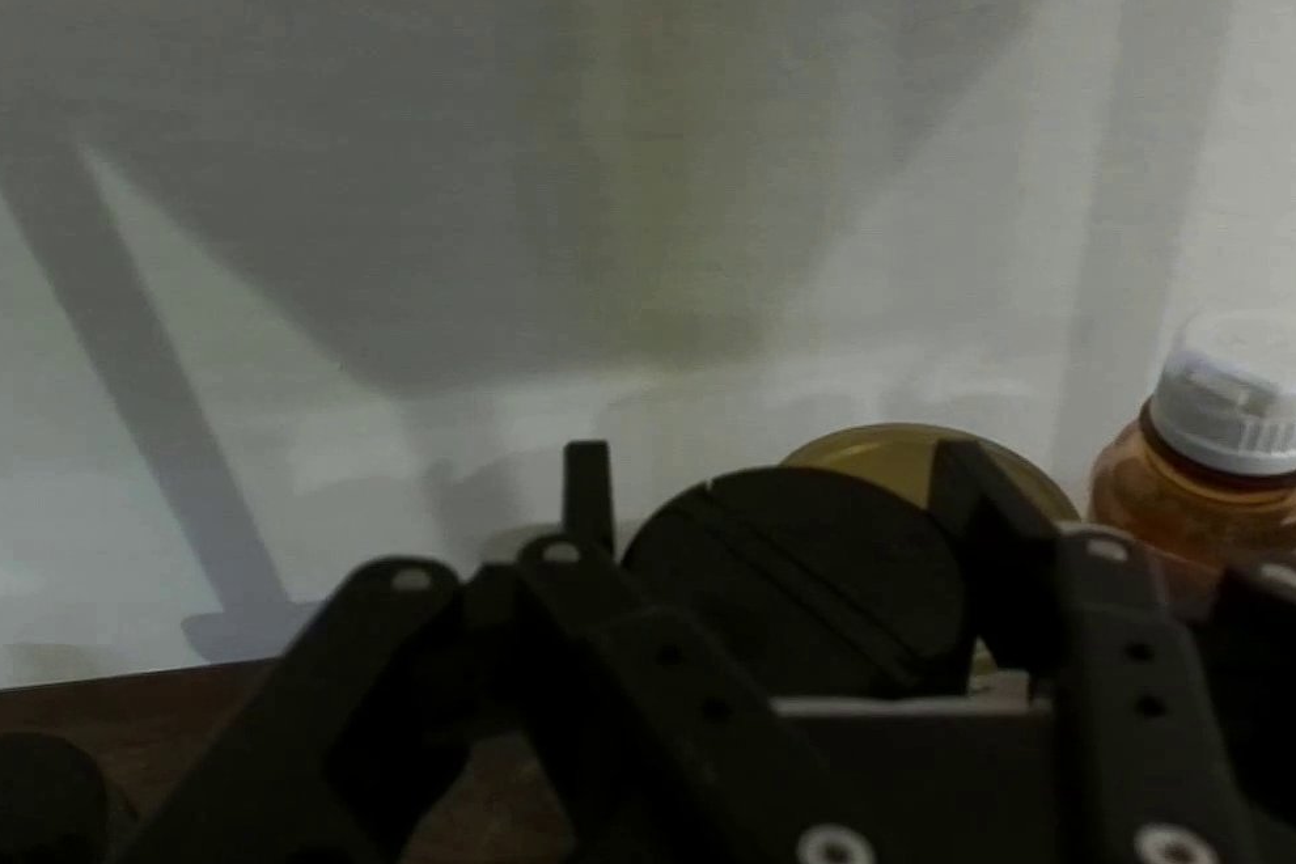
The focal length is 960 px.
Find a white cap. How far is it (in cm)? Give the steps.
Position in the image: (1254, 378)
Opposite edges: (1224, 472), (1273, 313)
Size in the image = √((1273 - 1224)² + (472 - 313)²) = 166 px
Physical size ≈ 3.2 cm
Distance from the camera = focal length · physical size / size in the image = 960 · 3.2 / 166 = 18.5 cm
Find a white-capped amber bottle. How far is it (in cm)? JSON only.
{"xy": [1212, 490], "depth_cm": 18.4}
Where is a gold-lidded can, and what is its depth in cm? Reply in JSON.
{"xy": [881, 453], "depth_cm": 22.9}
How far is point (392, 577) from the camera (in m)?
0.115
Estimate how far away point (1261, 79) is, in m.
0.340
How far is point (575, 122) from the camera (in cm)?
33.9
